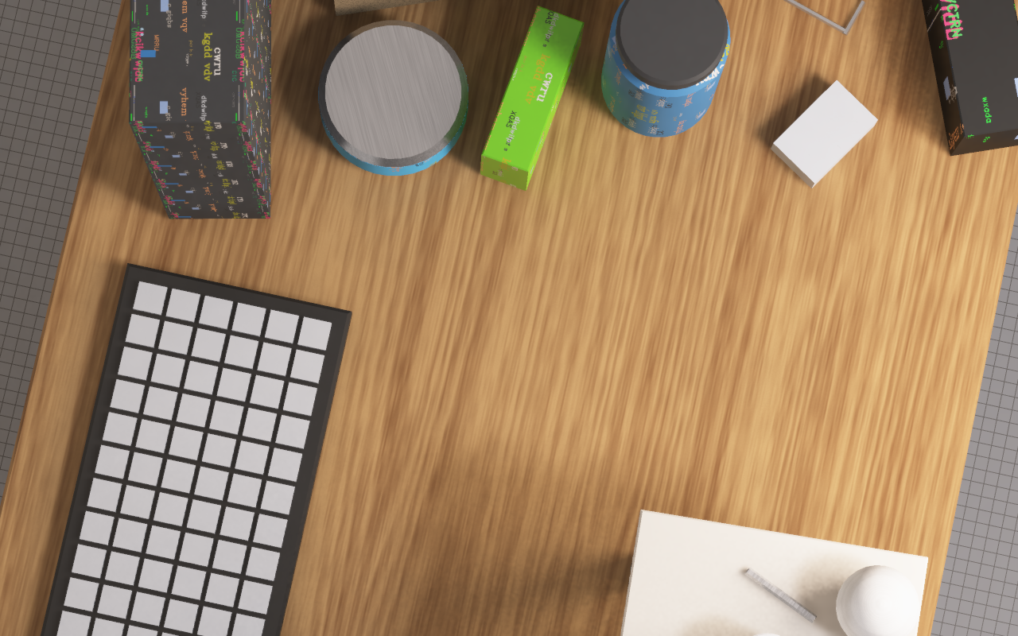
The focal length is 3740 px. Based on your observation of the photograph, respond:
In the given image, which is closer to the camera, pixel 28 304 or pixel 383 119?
pixel 383 119

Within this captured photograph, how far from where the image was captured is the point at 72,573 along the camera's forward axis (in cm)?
209.0

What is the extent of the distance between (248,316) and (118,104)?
0.485 ft

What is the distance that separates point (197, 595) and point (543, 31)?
1.212 feet

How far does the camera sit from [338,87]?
2111mm

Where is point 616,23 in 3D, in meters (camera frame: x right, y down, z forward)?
(0.058, -0.159, 2.022)

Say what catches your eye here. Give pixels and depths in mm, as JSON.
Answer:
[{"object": "jar", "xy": [664, 63], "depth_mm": 2011}, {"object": "ball", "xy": [877, 603], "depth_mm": 1910}]

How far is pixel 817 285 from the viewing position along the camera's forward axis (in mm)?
2135

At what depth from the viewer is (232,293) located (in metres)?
2.11

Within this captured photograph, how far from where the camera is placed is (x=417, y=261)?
213.3 centimetres

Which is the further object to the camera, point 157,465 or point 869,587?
point 157,465

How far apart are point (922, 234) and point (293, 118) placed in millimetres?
366

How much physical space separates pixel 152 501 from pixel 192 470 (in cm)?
2.8

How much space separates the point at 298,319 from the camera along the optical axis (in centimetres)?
211.3

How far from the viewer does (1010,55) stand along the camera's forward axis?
6.883ft

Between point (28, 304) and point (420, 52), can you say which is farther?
point (28, 304)

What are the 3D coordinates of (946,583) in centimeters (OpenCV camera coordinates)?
(33.5, 20.3, 286.1)

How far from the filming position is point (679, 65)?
2.01m
